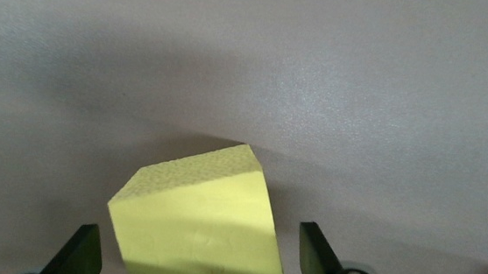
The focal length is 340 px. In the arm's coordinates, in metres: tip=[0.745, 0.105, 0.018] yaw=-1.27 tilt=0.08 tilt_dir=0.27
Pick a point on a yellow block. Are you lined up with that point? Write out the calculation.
Yellow block: at (192, 220)
Spot straight below the gripper: (200, 227)
Gap right in the picture: about -0.001 m
Gap up in the picture: about 0.017 m
Picture right, in the arm's axes = (cos(yaw), sin(yaw)) = (cos(-1.27), sin(-1.27)) = (0.296, -0.955)
Picture up, in the arm's axes = (-sin(yaw), cos(yaw)) = (0.955, 0.296)
Move = gap right * picture right + gap up * picture up = -0.001 * (0.296, -0.955) + 0.017 * (0.955, 0.296) = (0.016, 0.006) m
Goal = tip + move = (0.745, 0.105) + (0.016, 0.006) = (0.761, 0.111) m
Length of the move = sqrt(0.016^2 + 0.006^2) = 0.017 m
Lined up (within 0.02 m)? 0.017 < 0.02, so yes
